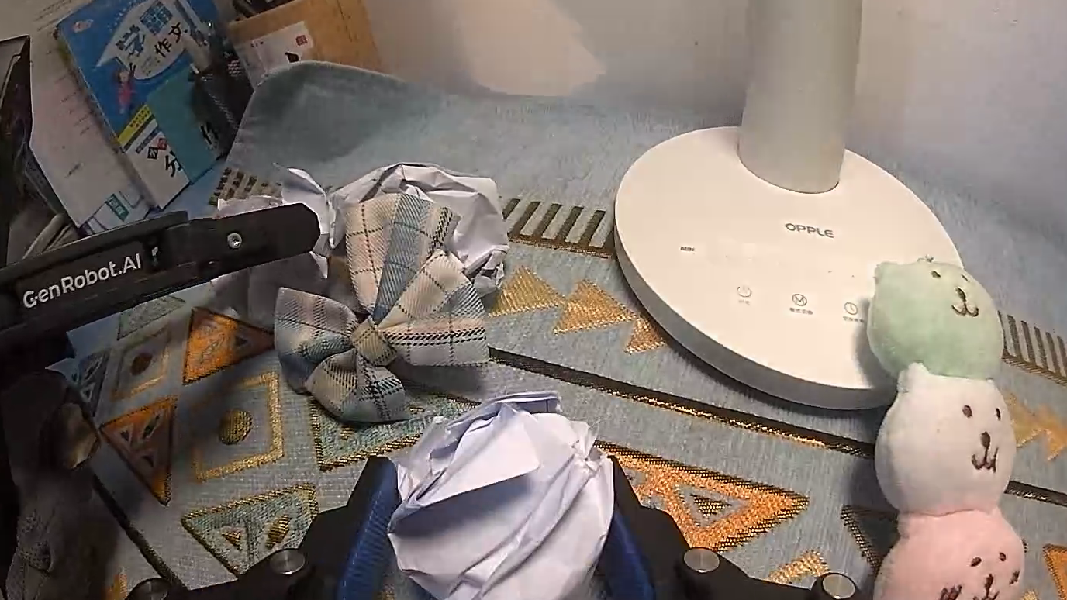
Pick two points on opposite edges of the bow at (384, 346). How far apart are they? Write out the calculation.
Actual size ≈ 7.0 cm
Opposite edges: (346, 217), (406, 417)
Apparent size = √((406 - 346)² + (417 - 217)²) = 209 px
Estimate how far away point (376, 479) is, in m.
0.108
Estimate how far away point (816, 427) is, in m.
0.120
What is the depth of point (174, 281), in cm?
10.4
